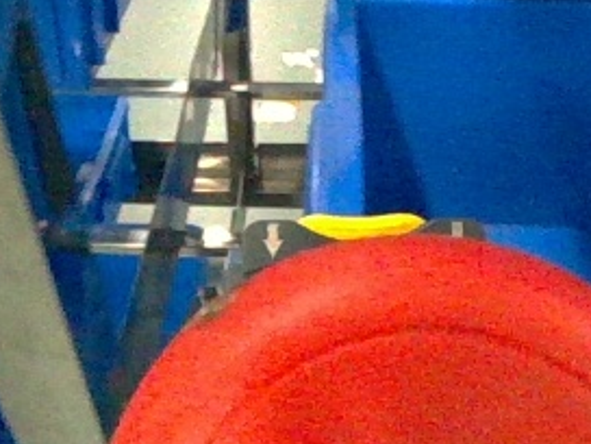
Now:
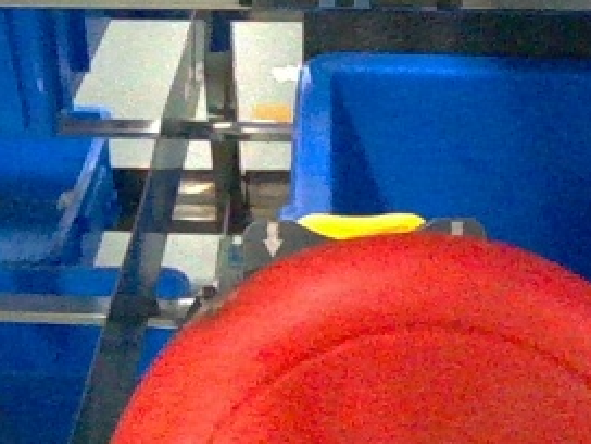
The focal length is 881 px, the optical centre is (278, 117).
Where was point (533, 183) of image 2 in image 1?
[535, 107]
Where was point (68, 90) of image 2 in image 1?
[101, 47]
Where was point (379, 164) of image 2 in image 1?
[398, 88]
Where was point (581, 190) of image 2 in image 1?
[578, 113]
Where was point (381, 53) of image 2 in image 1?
out of view
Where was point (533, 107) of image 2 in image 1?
[535, 35]
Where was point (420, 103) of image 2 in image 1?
[435, 30]
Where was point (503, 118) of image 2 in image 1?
[508, 45]
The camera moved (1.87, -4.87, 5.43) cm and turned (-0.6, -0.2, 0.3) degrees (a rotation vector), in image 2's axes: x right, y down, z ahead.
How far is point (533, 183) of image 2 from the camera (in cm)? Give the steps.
Same point in image 1: (535, 107)
Lens distortion: small
With the camera's turn undone = (535, 107) rotated by (0.6, 0.2, -0.3) degrees = (538, 96)
Shift in y = 96 − 183 = -87 px
Pixels from centre = 96 − 117 = -21 px
Depth = (focal length × move down − pixels from centre × move ahead) ÷ shift = (881 × (-4.87) − (-21) × 5.43) ÷ (-87) = (-4290.47 − (-114.03)) ÷ (-87) = -4176.44 ÷ (-87) = 48.0 cm
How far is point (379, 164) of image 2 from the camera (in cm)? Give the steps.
Same point in image 1: (398, 88)
Lens distortion: small
With the camera's turn undone = (398, 88) rotated by (0.6, 0.2, -0.3) degrees = (401, 78)
Shift in y = 78 − 164 = -86 px
Pixels from centre = 78 − 117 = -39 px
Depth = (focal length × move down − pixels from centre × move ahead) ÷ shift = (881 × (-4.87) − (-39) × 5.43) ÷ (-86) = (-4290.47 − (-211.77)) ÷ (-86) = -4078.7 ÷ (-86) = 47.4 cm
